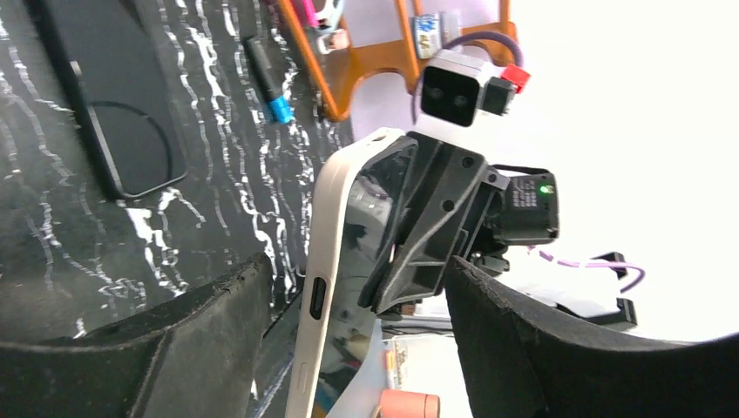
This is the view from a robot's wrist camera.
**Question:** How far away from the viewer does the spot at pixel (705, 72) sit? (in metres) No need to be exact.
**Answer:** 0.61m.

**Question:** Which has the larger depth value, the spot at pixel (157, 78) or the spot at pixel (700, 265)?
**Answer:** The spot at pixel (700, 265).

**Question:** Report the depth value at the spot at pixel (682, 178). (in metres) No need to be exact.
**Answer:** 0.67m.

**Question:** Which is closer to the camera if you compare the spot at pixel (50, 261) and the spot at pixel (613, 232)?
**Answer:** The spot at pixel (50, 261).

